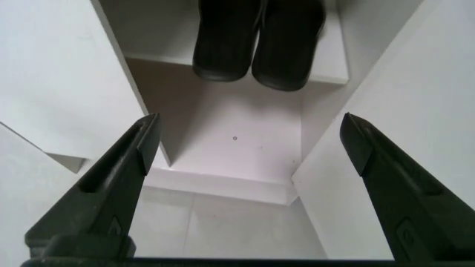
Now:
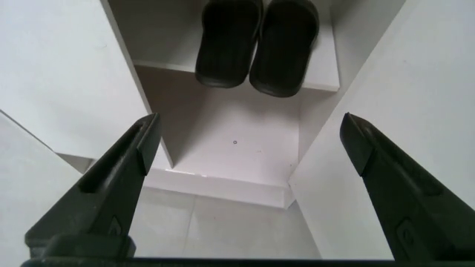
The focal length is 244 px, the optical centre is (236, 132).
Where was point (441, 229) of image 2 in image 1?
on the gripper
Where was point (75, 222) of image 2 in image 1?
on the gripper
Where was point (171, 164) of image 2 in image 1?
[168, 162]
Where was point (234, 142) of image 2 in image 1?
[234, 138]
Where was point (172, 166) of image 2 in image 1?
[169, 164]
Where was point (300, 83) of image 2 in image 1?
[307, 76]
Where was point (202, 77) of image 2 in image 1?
[201, 70]
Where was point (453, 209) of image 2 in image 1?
on the gripper
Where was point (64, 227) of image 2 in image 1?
on the gripper
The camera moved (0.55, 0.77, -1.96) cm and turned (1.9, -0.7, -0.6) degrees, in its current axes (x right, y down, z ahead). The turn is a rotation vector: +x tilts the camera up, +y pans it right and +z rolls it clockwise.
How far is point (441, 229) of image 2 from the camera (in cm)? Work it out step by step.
In image 1: it moves with the camera, so can't triangulate
Estimated depth: about 6.5 cm
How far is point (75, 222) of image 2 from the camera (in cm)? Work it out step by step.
In image 1: it moves with the camera, so can't triangulate
Estimated depth: about 6.4 cm
